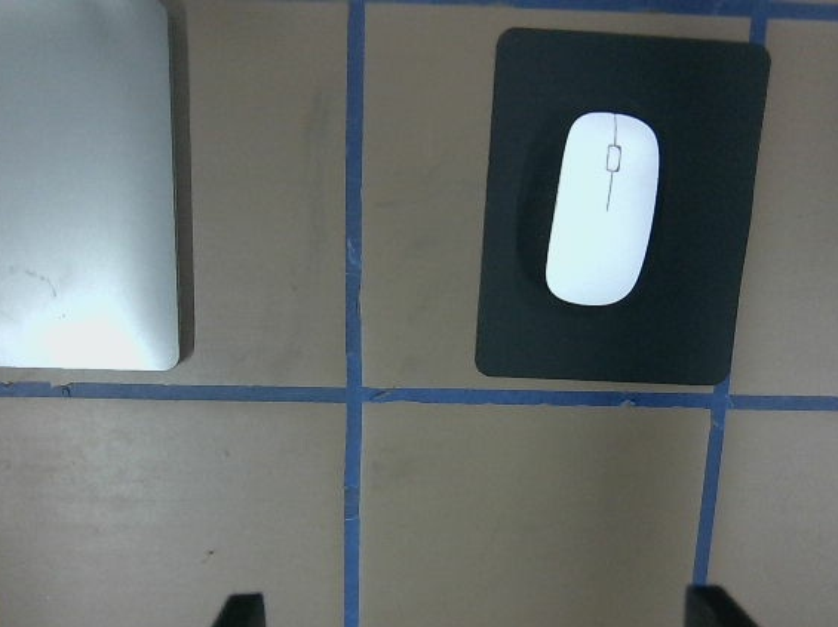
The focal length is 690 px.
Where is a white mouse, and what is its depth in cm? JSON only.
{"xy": [602, 218], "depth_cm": 40.0}
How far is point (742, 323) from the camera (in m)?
0.439
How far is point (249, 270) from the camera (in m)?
0.422
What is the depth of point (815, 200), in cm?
42.5
